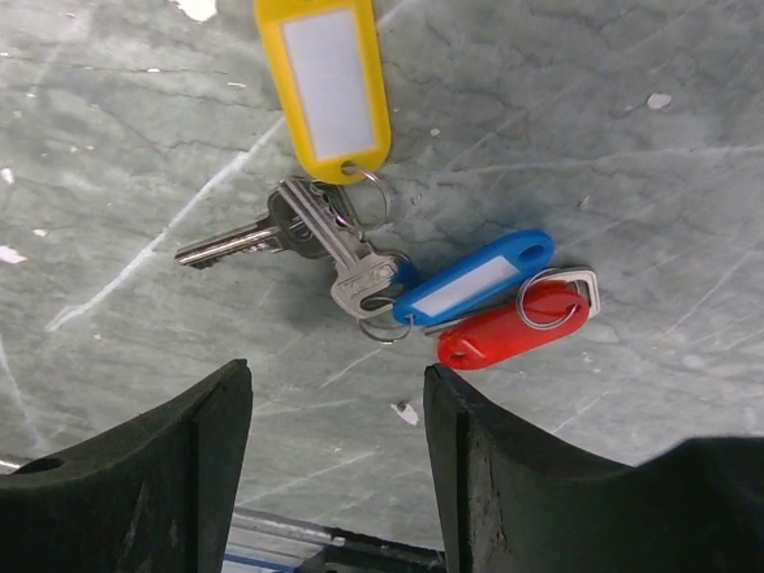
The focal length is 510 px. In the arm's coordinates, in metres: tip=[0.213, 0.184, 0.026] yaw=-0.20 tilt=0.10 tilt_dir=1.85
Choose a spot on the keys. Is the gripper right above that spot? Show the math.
Keys: at (322, 240)
Going straight down, the gripper lands at: (350, 321)
Error right in the image ≈ -0.007 m
Error up in the image ≈ 0.033 m
Image right, in the arm's axes = (cos(yaw), sin(yaw)) = (cos(-0.20), sin(-0.20)) = (0.980, -0.199)
Image up, in the arm's axes = (-sin(yaw), cos(yaw)) = (0.199, 0.980)
Move = error right * image right + error up * image up = -0.007 * (0.980, -0.199) + 0.033 * (0.199, 0.980) = (0.000, 0.034) m
Target = tip + move = (0.213, 0.184) + (0.000, 0.034) = (0.213, 0.218) m
Length of the move = sqrt(0.000^2 + 0.034^2) = 0.034 m
Lined up (within 0.02 m)? 0.034 >= 0.02, so no
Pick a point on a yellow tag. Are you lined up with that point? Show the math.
Yellow tag: at (322, 86)
Going straight down, the gripper lands at: (350, 321)
Error right in the image ≈ -0.005 m
Error up in the image ≈ 0.075 m
Image right, in the arm's axes = (cos(yaw), sin(yaw)) = (cos(-0.20), sin(-0.20)) = (0.980, -0.199)
Image up, in the arm's axes = (-sin(yaw), cos(yaw)) = (0.199, 0.980)
Move = error right * image right + error up * image up = -0.005 * (0.980, -0.199) + 0.075 * (0.199, 0.980) = (0.010, 0.074) m
Target = tip + move = (0.213, 0.184) + (0.010, 0.074) = (0.223, 0.258) m
Length of the move = sqrt(0.010^2 + 0.074^2) = 0.075 m
Lined up (within 0.02 m)? 0.075 >= 0.02, so no
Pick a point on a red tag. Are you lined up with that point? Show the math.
Red tag: at (510, 336)
Going straight down, the gripper lands at: (350, 321)
Error right in the image ≈ 0.050 m
Error up in the image ≈ 0.000 m
Image right, in the arm's axes = (cos(yaw), sin(yaw)) = (cos(-0.20), sin(-0.20)) = (0.980, -0.199)
Image up, in the arm's axes = (-sin(yaw), cos(yaw)) = (0.199, 0.980)
Move = error right * image right + error up * image up = 0.050 * (0.980, -0.199) + 0.000 * (0.199, 0.980) = (0.049, -0.010) m
Target = tip + move = (0.213, 0.184) + (0.049, -0.010) = (0.262, 0.174) m
Length of the move = sqrt(0.049^2 + (-0.010)^2) = 0.050 m
Lined up (within 0.02 m)? 0.050 >= 0.02, so no
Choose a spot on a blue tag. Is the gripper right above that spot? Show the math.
Blue tag: at (471, 281)
Going straight down, the gripper lands at: (350, 321)
Error right in the image ≈ 0.034 m
Error up in the image ≈ 0.024 m
Image right, in the arm's axes = (cos(yaw), sin(yaw)) = (cos(-0.20), sin(-0.20)) = (0.980, -0.199)
Image up, in the arm's axes = (-sin(yaw), cos(yaw)) = (0.199, 0.980)
Move = error right * image right + error up * image up = 0.034 * (0.980, -0.199) + 0.024 * (0.199, 0.980) = (0.038, 0.017) m
Target = tip + move = (0.213, 0.184) + (0.038, 0.017) = (0.251, 0.201) m
Length of the move = sqrt(0.038^2 + 0.017^2) = 0.042 m
Lined up (within 0.02 m)? 0.042 >= 0.02, so no
